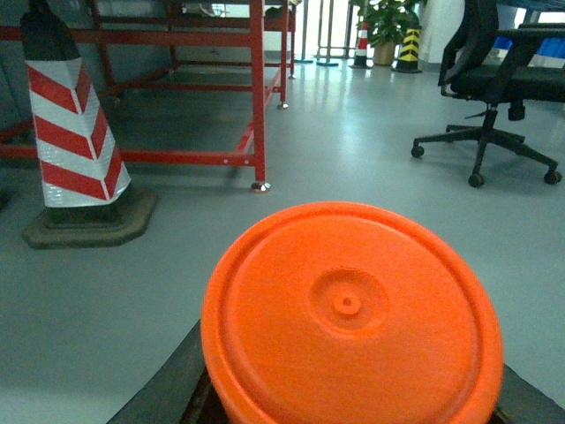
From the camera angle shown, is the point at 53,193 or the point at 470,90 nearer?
the point at 53,193

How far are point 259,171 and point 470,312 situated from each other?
136.3cm

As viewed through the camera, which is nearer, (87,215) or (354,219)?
(354,219)

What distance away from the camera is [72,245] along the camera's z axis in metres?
1.077

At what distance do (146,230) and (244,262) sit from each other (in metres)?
1.204

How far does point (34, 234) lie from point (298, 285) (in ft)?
4.233

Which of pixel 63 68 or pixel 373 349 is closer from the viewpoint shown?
pixel 373 349

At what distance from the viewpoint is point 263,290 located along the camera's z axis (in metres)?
0.063

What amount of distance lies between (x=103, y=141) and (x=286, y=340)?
1.219 meters

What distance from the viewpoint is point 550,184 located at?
62.43 inches

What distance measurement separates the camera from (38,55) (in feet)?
3.051

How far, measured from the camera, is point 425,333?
0.061m

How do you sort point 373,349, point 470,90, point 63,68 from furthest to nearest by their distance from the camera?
1. point 470,90
2. point 63,68
3. point 373,349

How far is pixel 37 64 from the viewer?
93.9 cm

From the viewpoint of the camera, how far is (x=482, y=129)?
1.704 metres

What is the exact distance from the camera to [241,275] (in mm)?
63

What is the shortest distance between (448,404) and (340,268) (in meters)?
0.028

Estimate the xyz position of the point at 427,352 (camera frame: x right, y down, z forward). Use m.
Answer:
(0.024, 0.023, 0.060)

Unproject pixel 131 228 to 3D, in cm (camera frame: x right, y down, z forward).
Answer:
(-50.3, 2.6, 113.6)

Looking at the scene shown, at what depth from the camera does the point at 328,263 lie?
0.064 m

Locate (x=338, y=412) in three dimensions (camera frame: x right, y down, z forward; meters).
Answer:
(0.008, 0.031, 0.058)

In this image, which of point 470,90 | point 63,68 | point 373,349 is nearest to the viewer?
point 373,349

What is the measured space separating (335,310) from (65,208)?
1.251 metres
